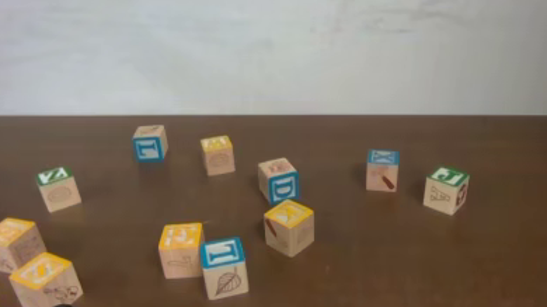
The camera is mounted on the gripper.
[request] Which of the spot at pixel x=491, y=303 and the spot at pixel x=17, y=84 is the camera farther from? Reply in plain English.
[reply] Farther: the spot at pixel x=17, y=84
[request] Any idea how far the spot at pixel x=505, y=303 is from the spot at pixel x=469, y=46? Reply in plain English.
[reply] About 36.2 cm apart.
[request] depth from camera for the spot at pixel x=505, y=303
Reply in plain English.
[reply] The camera is 31.1 cm from the spot at pixel x=505, y=303.
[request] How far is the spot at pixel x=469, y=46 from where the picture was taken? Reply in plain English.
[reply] Somewhere near 56.6 cm.
